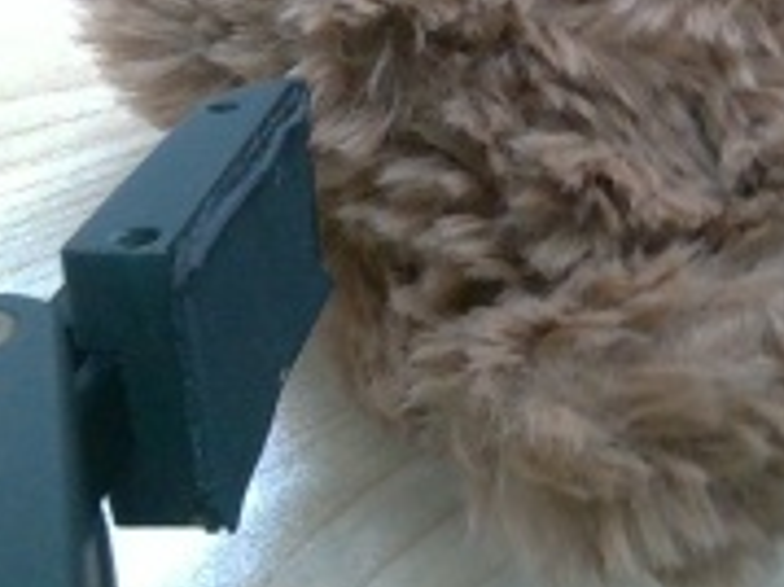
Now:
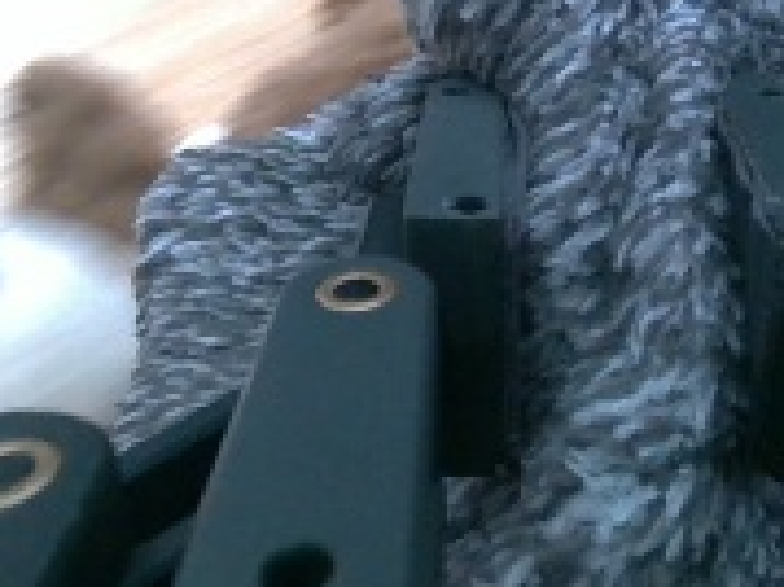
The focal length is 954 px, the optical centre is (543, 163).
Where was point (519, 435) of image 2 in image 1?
moved
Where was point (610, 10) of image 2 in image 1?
moved
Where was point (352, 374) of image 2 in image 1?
on the gripper
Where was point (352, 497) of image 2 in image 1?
on the gripper
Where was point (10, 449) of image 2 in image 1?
on the gripper
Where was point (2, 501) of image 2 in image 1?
on the gripper
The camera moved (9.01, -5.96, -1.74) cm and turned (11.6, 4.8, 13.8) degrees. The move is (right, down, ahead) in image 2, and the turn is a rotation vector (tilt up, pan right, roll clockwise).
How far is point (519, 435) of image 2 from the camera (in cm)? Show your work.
Same point in image 1: it moved, so can't triangulate
Depth by eye: about 8.9 cm
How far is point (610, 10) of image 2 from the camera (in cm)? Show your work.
Same point in image 1: it moved, so can't triangulate
Depth by eye: about 10.0 cm
